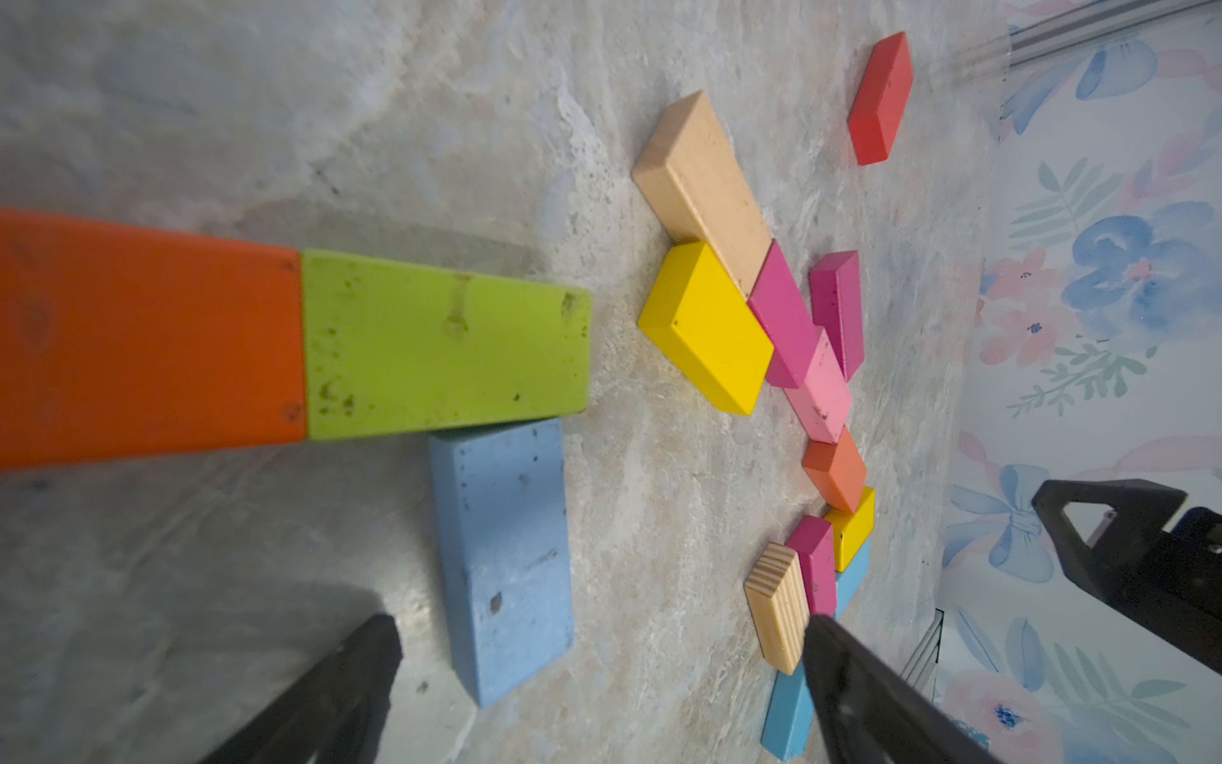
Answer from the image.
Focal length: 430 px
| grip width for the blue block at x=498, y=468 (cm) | 2.9 |
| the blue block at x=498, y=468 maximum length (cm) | 5.9 |
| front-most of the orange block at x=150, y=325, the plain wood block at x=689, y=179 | orange block |
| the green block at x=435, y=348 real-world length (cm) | 5.7 |
